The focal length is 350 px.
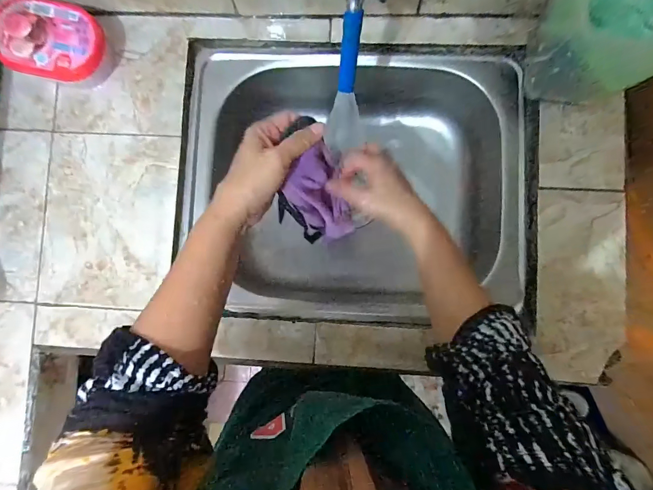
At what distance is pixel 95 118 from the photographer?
517 millimetres

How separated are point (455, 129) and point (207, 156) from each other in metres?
0.40

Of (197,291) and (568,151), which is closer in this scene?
(197,291)

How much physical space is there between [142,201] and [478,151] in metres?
0.52

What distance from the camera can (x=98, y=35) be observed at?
476 millimetres

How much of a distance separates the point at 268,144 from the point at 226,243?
10.3cm

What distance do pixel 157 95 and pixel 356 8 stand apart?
33.9 cm

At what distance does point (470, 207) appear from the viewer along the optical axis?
1.943ft

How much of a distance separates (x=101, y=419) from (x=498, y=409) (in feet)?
1.09

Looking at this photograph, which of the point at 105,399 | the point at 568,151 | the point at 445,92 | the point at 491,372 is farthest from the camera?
the point at 445,92

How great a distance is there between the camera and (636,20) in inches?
14.84

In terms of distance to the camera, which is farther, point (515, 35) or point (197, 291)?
point (515, 35)

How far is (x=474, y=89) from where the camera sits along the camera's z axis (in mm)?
551

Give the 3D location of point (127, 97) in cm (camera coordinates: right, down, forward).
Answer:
(-29.0, -21.6, 51.7)

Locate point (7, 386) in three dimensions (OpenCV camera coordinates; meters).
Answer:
(-0.449, 0.199, 0.499)

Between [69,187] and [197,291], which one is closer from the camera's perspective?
[197,291]

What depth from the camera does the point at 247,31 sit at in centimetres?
51.6

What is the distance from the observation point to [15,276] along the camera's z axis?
50.5 cm

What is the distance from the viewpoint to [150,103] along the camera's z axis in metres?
0.52

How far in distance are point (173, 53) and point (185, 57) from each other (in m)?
0.02

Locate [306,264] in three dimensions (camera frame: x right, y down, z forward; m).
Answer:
(-0.036, 0.035, 0.645)

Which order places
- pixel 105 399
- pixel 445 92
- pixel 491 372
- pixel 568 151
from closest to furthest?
pixel 105 399 < pixel 491 372 < pixel 568 151 < pixel 445 92

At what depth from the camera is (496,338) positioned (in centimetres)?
33.0
